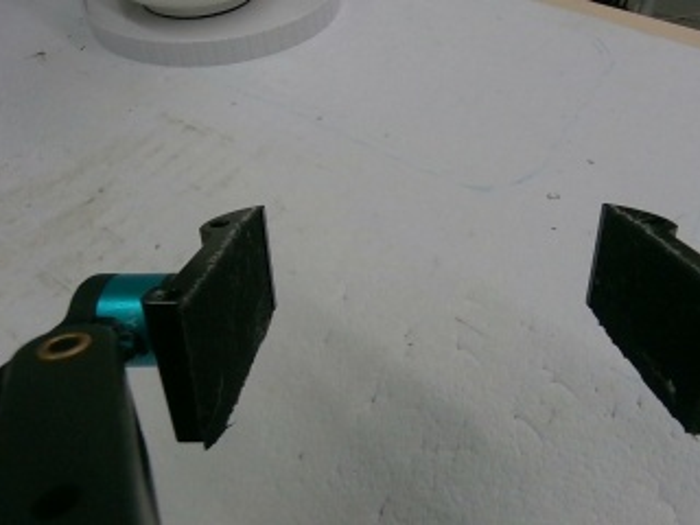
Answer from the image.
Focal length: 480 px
Relative to the spot at pixel [191, 429], the spot at pixel [230, 197] is further back by 13.8 cm.
The white mat seen at [423, 197] sits 21.0 cm from the camera.
The spot at pixel [278, 108] appears at a camera distance of 25.9 cm.
Comparing the spot at pixel [283, 145] with the spot at pixel [414, 440], the object at greater depth is the spot at pixel [283, 145].
Between the spot at pixel [423, 173] and the spot at pixel [471, 392], the object deeper in the scene is the spot at pixel [423, 173].
Measured in 3D, the distance from the spot at pixel [423, 173] to the white mat seen at [423, 197] is 1.6 cm.
